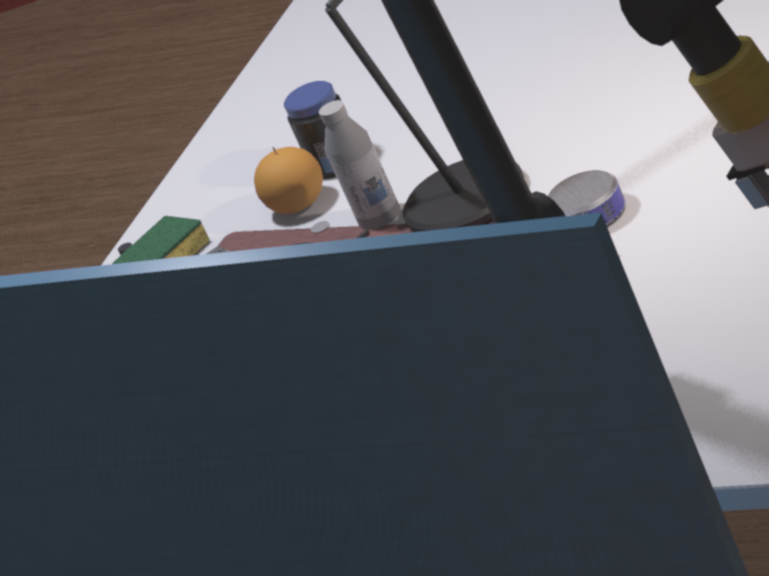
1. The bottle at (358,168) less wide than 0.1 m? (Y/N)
Y
